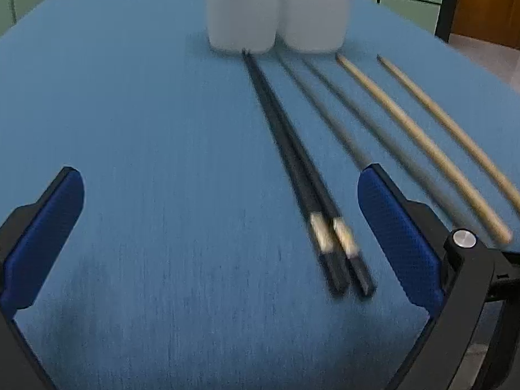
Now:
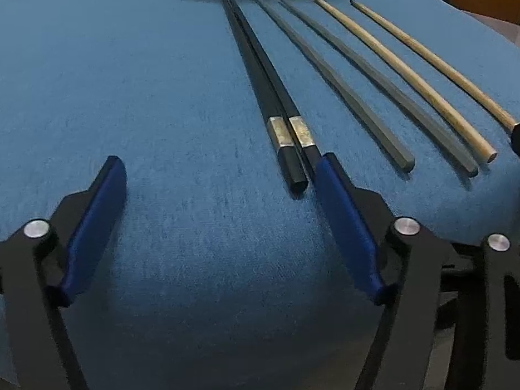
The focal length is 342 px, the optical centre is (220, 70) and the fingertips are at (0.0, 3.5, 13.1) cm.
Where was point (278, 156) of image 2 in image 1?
[320, 259]
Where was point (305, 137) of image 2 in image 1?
[350, 246]
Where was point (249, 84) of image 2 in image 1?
[282, 172]
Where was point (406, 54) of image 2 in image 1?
[429, 126]
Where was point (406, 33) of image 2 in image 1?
[428, 98]
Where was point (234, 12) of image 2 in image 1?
[261, 81]
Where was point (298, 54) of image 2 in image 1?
[327, 132]
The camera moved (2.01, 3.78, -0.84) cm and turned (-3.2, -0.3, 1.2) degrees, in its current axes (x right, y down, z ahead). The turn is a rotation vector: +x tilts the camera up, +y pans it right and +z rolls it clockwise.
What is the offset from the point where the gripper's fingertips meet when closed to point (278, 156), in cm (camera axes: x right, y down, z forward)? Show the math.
Same point in image 1: (320, 259)
Lens distortion: too large to triangulate
Estimated depth: about 14.1 cm
Right of the camera: about 2.4 cm
Down from the camera: about 3.7 cm
Offset = (right, down, depth) - fingertips = (2.4, 3.7, 14.1) - (0.0, 3.5, 13.1) = (2.4, 0.2, 1.0) cm
Is that point where the fingertips would close? maybe
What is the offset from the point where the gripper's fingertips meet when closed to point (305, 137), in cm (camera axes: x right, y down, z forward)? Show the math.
Same point in image 1: (350, 246)
Lens distortion: too large to triangulate
Estimated depth: about 14.4 cm
Right of the camera = (x - centre x) * depth / focal length = (305 - 220) * 14.4 / 342 = 3.6 cm
Down from the camera = (y - centre y) * depth / focal length = (137 - 70) * 14.4 / 342 = 2.8 cm
Offset = (right, down, depth) - fingertips = (3.6, 2.8, 14.4) - (0.0, 3.5, 13.1) = (3.6, -0.7, 1.3) cm
Is that point where the fingertips would close? maybe
